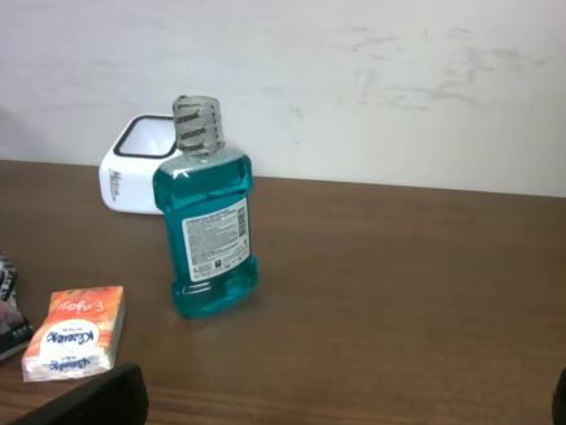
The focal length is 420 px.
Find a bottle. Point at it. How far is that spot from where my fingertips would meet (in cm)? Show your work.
Where the fingertips would meet: at (347, 387), depth ≈ 9.5 cm
Bottle: at (203, 181), depth ≈ 30.5 cm
Ahead = object depth − fingertip depth = 30.5 − 9.5 = 21.0 cm
Right of the fingertips ≈ -10.5 cm
Down from the fingertips ≈ -7.2 cm
Distance = √(ahead² + right² + down²) = √(21.0² + (-10.5)² + (-7.2)²) = 24.6 cm
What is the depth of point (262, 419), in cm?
27.6
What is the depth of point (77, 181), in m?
0.584
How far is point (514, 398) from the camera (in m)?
0.302
